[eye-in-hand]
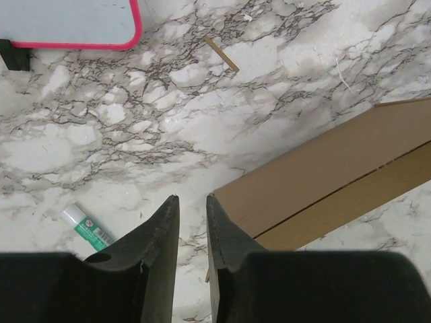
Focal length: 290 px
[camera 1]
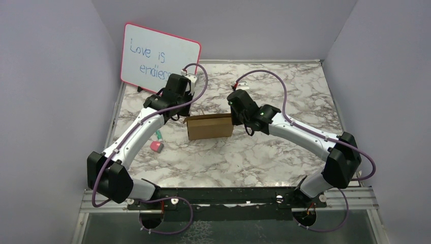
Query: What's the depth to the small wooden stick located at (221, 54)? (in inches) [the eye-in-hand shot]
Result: 12.0
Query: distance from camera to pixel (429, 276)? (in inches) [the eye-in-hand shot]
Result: 13.3
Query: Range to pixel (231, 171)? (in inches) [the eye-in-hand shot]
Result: 12.7
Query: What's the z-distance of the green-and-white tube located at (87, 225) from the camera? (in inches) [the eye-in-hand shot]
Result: 12.4
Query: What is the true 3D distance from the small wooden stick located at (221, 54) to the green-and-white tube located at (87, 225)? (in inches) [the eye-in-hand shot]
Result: 9.2
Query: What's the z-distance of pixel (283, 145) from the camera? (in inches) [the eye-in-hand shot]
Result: 12.5
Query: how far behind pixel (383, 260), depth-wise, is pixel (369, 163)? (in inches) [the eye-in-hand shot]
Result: 5.7
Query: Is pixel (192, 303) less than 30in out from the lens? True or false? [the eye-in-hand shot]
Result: true
